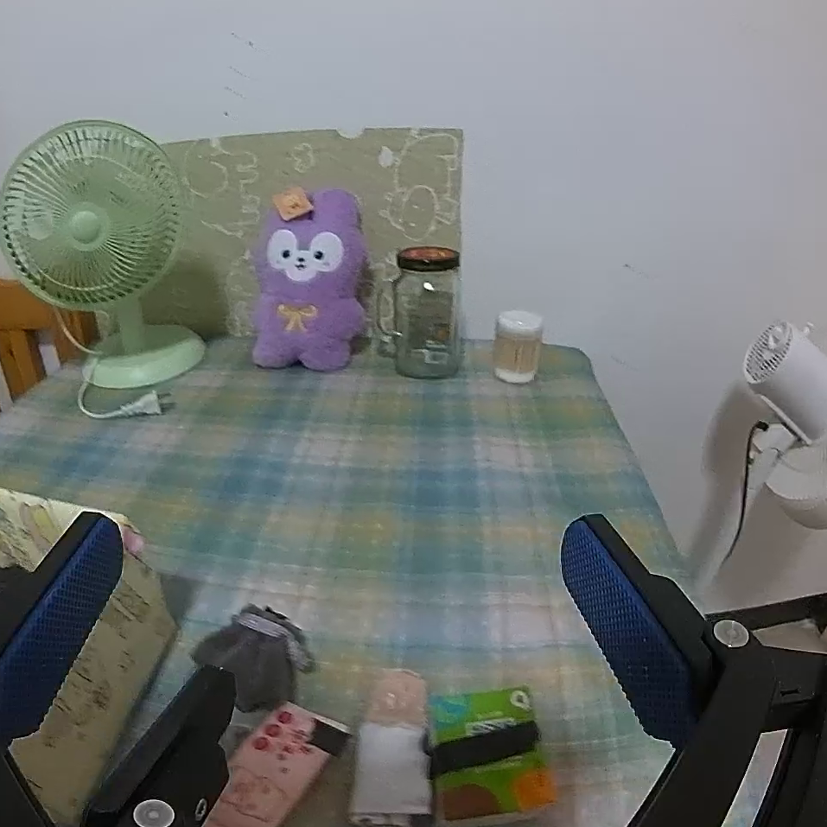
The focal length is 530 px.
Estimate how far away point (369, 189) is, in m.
0.65
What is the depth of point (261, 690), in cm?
23.7
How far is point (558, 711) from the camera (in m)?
0.23
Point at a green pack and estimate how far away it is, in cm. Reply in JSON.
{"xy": [500, 792], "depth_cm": 17.4}
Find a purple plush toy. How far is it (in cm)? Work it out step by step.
Pixel: (308, 261)
Opposite edges: (259, 278), (358, 280)
Size in the image = sqrt((358 - 259)**2 + (280 - 278)**2) = 99 px
Real size ~ 11.9 cm
Depth = focal length * real size / size in the image = 530 * 11.9 / 99 = 63.7 cm
